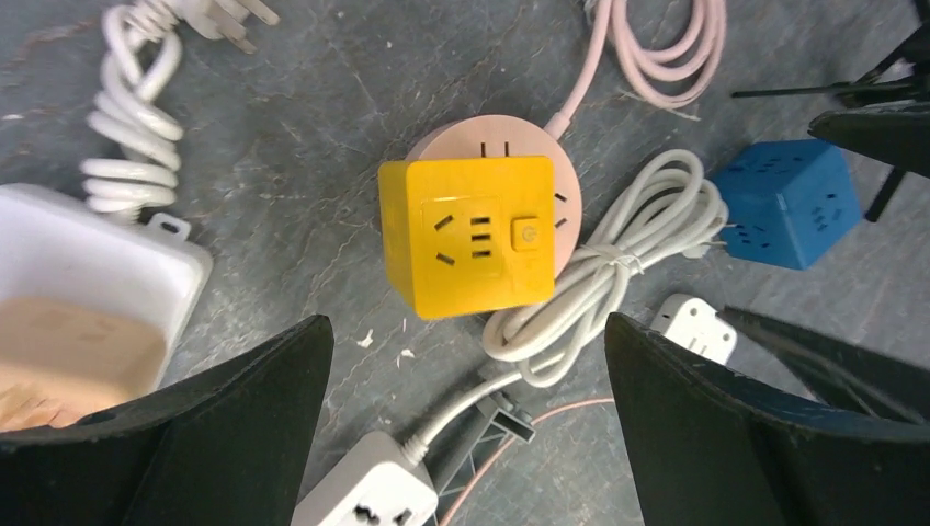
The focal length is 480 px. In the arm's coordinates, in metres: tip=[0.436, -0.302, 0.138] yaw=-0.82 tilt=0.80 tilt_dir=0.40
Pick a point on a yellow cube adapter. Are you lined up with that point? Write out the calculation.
Yellow cube adapter: pixel (466, 207)
Where the gripper would land if lowered vertically: (439, 303)
Gap right in the image ≈ 0.011 m
Gap up in the image ≈ 0.036 m
Image right, in the arm's axes = (cos(yaw), sin(yaw)) = (cos(-0.82), sin(-0.82)) = (0.682, -0.731)
Image up, in the arm's axes = (-sin(yaw), cos(yaw)) = (0.731, 0.682)
Move = gap right · image right + gap up · image up = 0.011 · (0.682, -0.731) + 0.036 · (0.731, 0.682) = (0.034, 0.017) m
Goal = tip + move = (0.436, -0.302) + (0.034, 0.017) = (0.470, -0.285) m
Length of the move = √(0.034² + 0.017²) = 0.038 m
Lined up (within 0.02 m)? 0.038 ≥ 0.02, so no
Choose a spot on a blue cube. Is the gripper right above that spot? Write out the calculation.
Blue cube: pixel (785, 183)
Where the gripper would land if lowered vertically: (439, 303)
Gap right in the image ≈ 0.219 m
Gap up in the image ≈ 0.047 m
Image right, in the arm's axes = (cos(yaw), sin(yaw)) = (cos(-0.82), sin(-0.82)) = (0.682, -0.731)
Image up, in the arm's axes = (-sin(yaw), cos(yaw)) = (0.731, 0.682)
Move = gap right · image right + gap up · image up = 0.219 · (0.682, -0.731) + 0.047 · (0.731, 0.682) = (0.184, -0.128) m
Goal = tip + move = (0.436, -0.302) + (0.184, -0.128) = (0.620, -0.430) m
Length of the move = √(0.184² + (-0.128)²) = 0.224 m
Lined up (within 0.02 m)? 0.224 ≥ 0.02, so no
